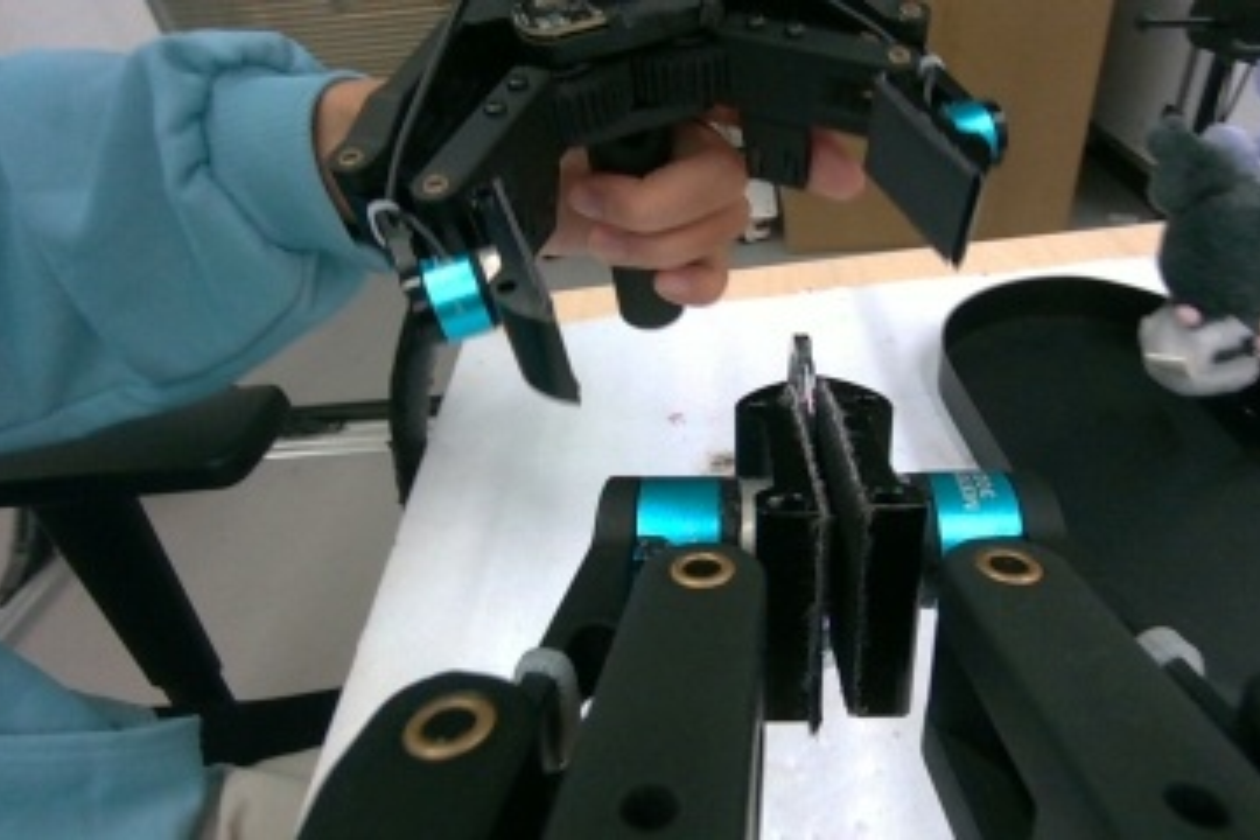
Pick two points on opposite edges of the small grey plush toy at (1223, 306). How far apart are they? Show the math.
Actual size ≈ 11.0 cm
Edges: (1205, 394), (1257, 144)
Apparent size = √((1257 - 1205)² + (394 - 144)²) = 255 px
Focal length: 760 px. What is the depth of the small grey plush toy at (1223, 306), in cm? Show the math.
Depth = focal length · actual size / apparent size = 760 · 11.0 / 255 = 32.8 cm
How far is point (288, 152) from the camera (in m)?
0.290
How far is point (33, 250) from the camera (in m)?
0.322
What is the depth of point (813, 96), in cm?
18.0
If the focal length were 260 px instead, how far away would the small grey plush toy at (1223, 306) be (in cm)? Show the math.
Depth = focal length · actual size / apparent size = 260 · 11.0 / 255 = 11.2 cm
